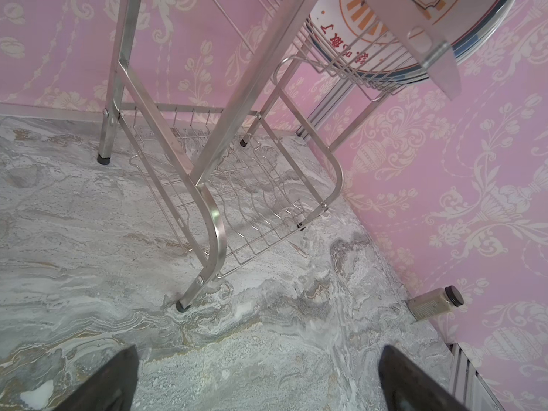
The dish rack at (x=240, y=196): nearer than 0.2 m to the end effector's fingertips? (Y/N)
N

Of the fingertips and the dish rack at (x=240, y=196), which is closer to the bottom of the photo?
the fingertips

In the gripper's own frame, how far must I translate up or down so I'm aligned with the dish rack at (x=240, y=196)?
down by 0.098 m

